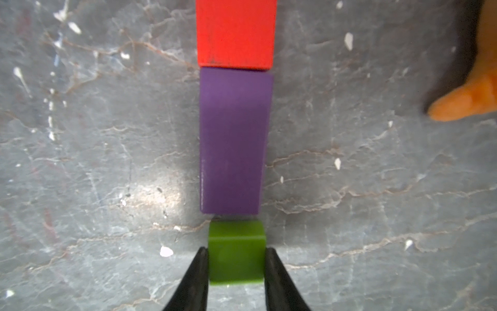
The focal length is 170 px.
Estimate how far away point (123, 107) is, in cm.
8.3
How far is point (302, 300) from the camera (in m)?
0.062
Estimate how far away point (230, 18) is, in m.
0.063
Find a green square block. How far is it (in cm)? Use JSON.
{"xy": [237, 239], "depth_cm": 8.9}
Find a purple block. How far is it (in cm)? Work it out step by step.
Position in the image: (235, 92)
Endpoints: (227, 214), (236, 69)
Apparent span = sqrt((236 - 227)^2 + (214 - 69)^2) = 145 px
Real span ≈ 5.9 cm
Depth = focal length * real span / apparent span = 170 * 5.9 / 145 = 6.9 cm
